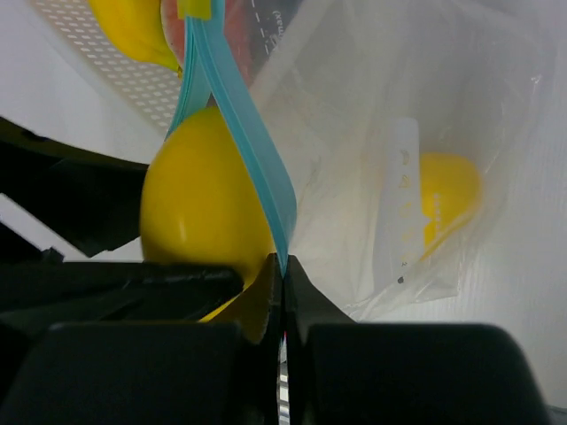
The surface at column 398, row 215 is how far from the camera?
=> Roughly 315 millimeters
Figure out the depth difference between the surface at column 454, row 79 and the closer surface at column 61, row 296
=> Roughly 186 millimeters
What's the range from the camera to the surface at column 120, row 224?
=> Roughly 172 millimeters
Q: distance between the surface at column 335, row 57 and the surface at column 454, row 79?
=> Roughly 106 millimeters
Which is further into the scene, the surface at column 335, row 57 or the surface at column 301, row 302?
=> The surface at column 335, row 57
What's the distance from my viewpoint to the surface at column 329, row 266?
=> Roughly 367 millimeters
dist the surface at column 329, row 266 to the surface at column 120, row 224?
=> Roughly 238 millimeters
